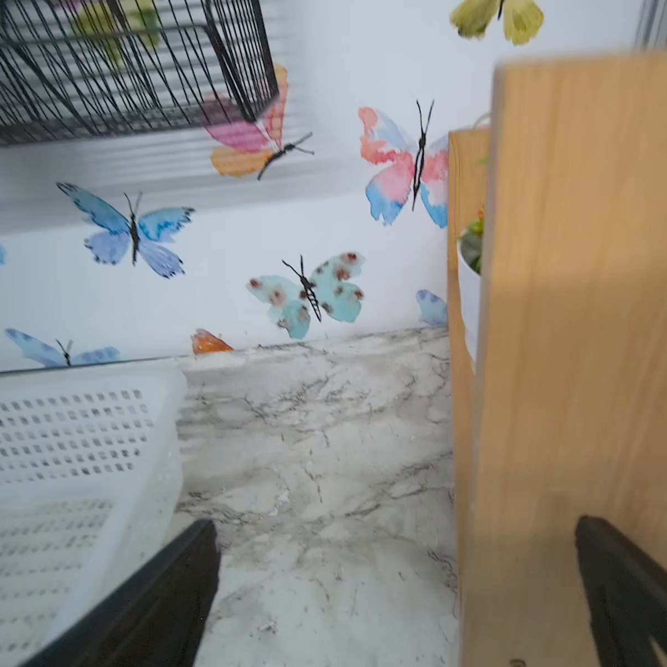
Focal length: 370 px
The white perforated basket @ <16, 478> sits 0.43 metres from the gripper's fingertips.
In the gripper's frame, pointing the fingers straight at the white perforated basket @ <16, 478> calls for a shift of 0.35 metres left and 0.18 metres down.
